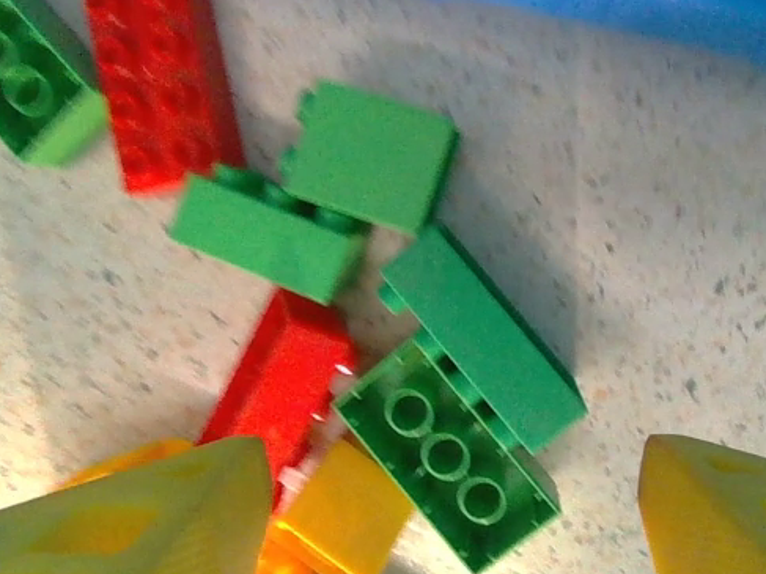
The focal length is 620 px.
Question: I'm trying to figure out which is farther from the gripper's fingertips, the green brick located at (238, 217) or the green lego located at (18, 63). Which is it?
Answer: the green lego

Question: Seen in the photo, is the green lego located at (18, 63) positioned left or right of the red lego located at (156, 47)?
Answer: left

Question: If you start at the green brick located at (238, 217) and move toward the red lego located at (156, 47) in the picture, do you go down or up?
Answer: up

Question: moving the gripper 200 millimetres forward: do the fingertips end up short of the red lego located at (156, 47)? Answer yes or no.
Answer: no

